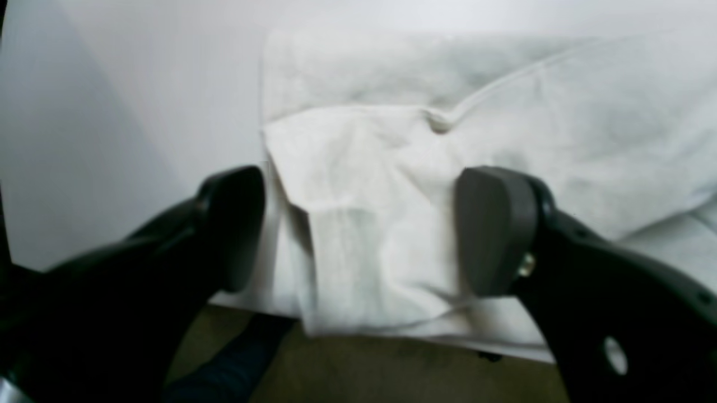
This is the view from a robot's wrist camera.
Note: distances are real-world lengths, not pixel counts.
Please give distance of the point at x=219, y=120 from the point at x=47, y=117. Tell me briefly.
My estimate is 104 millimeters.

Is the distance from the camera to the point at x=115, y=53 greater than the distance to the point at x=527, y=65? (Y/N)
Y

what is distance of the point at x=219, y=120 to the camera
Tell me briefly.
The camera is 152 millimeters from the point at x=219, y=120.

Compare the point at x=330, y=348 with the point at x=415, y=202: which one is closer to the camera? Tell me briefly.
It's the point at x=415, y=202.

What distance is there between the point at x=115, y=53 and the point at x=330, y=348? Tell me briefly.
Roughly 980 millimeters in a straight line.

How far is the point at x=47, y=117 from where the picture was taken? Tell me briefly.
165 millimeters, roughly.

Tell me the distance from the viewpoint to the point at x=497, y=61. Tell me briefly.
Close to 107 millimeters.

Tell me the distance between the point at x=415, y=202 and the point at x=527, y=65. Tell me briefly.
About 62 millimeters, straight-line.

